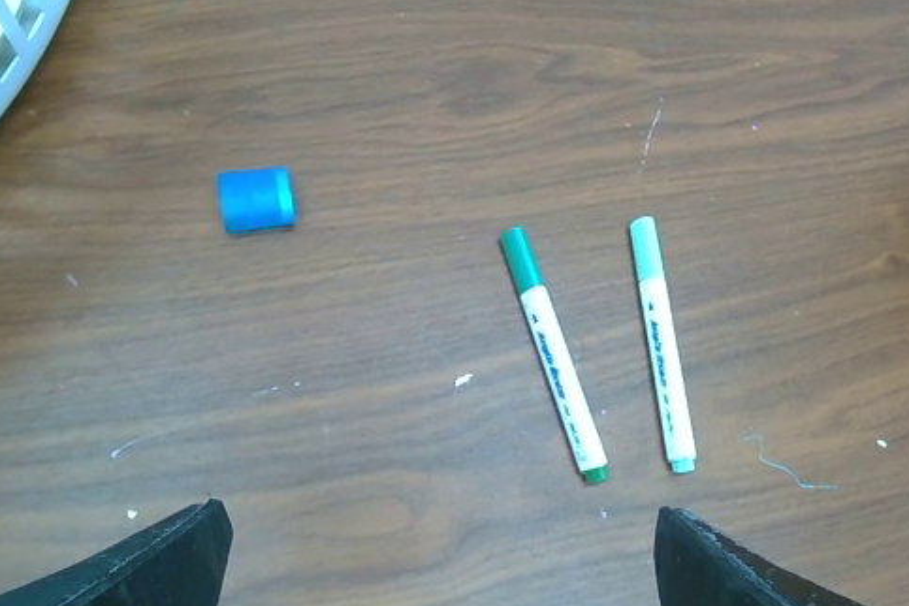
* **gripper opening for the blue cap at pixel (255,196):** 0.030 metres
* **distance from camera to the green cap at pixel (518,253):** 0.338 metres
* **depth at the blue cap at pixel (255,196):** 0.314 metres
* **est. distance the blue cap at pixel (255,196) to the green cap at pixel (518,253):** 0.118 metres
